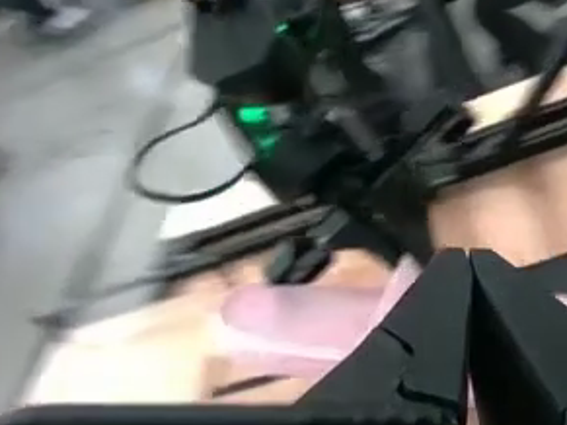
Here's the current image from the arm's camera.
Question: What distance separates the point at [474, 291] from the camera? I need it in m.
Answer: About 0.086 meters

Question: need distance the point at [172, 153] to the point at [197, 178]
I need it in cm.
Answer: About 41.8 centimeters

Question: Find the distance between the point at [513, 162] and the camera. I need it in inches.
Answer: About 31.2 inches

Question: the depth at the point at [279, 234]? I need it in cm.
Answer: About 90.6 centimeters

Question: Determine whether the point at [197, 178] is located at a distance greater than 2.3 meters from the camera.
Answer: Yes

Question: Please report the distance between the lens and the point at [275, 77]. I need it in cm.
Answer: About 42.5 centimeters

